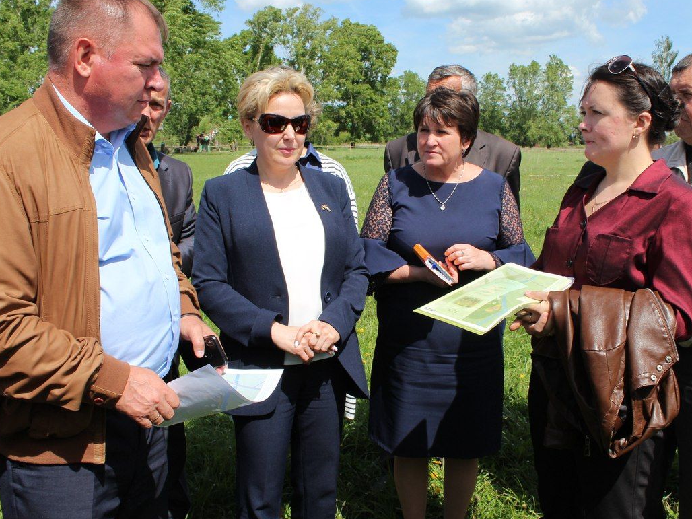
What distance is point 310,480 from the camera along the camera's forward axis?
8.97 feet

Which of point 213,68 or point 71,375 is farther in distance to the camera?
point 213,68

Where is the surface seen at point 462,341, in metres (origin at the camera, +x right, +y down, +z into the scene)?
(0.60, 0.42, 3.02)

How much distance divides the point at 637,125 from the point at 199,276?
6.42 ft

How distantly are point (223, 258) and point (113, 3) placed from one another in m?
1.12

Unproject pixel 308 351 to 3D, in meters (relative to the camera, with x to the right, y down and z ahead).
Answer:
(-0.16, 0.39, 2.55)

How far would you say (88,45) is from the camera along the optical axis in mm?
1917

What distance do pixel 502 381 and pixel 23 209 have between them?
2.36 metres

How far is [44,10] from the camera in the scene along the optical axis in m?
43.2

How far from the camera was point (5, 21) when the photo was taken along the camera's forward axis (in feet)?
143

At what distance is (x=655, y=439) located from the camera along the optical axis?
2.23 metres

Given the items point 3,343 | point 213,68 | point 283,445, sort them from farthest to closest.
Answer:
point 213,68 → point 283,445 → point 3,343

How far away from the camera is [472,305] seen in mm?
2230

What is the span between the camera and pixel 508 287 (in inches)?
93.2

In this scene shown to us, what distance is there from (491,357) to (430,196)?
35.7 inches

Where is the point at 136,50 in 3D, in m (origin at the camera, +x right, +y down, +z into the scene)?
(-0.68, -0.69, 1.98)

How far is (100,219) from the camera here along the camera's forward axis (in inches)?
78.9

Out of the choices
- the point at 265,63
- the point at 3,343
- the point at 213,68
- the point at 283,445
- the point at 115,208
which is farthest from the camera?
the point at 265,63

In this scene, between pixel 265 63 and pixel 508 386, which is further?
pixel 265 63

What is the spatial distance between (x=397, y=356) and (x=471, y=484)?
80 cm

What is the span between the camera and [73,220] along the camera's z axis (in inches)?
72.8

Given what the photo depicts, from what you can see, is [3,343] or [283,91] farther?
[283,91]

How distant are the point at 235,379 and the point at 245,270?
548 millimetres
